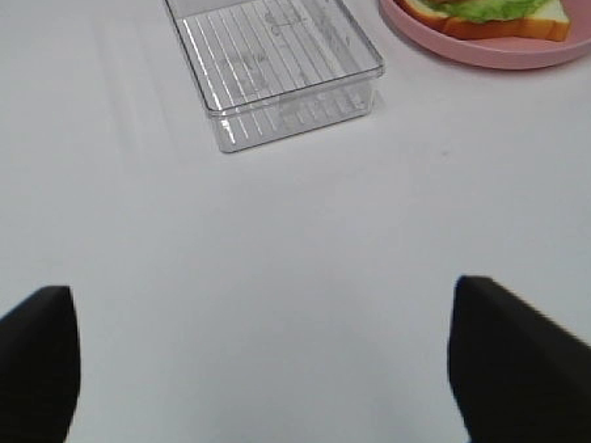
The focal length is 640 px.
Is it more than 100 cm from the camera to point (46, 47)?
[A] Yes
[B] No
B
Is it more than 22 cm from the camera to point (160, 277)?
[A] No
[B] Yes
B
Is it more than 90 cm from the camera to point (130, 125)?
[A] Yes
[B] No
B
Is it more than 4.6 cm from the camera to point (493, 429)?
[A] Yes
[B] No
A
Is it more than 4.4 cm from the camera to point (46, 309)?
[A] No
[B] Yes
B
